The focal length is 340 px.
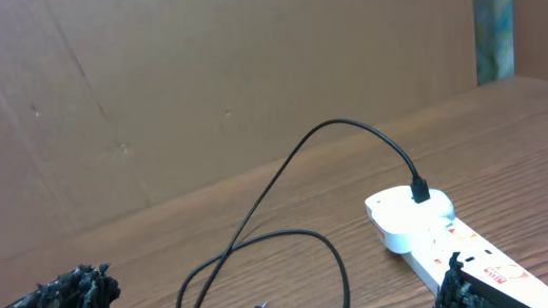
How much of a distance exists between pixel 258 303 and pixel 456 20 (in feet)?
1.93

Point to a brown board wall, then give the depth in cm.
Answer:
(204, 66), 57.5 cm

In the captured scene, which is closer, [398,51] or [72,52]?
[72,52]

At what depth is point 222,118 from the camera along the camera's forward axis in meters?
0.61

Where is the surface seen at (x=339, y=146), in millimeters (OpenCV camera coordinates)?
(118, -14, 616)

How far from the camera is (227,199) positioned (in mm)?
566

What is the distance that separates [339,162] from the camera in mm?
557

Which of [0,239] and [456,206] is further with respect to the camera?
[0,239]

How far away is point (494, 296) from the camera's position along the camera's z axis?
73 mm

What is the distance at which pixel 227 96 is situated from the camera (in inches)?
23.48

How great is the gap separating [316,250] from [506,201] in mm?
209

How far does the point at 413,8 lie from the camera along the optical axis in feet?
1.95

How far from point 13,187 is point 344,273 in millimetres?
587

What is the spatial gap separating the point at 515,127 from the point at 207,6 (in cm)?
49.9

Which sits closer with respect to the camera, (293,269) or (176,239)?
(293,269)

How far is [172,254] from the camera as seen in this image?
0.47 metres

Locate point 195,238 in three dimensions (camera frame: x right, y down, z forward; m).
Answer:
(-0.113, 0.122, 0.489)

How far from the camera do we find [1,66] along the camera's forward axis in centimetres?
53.1
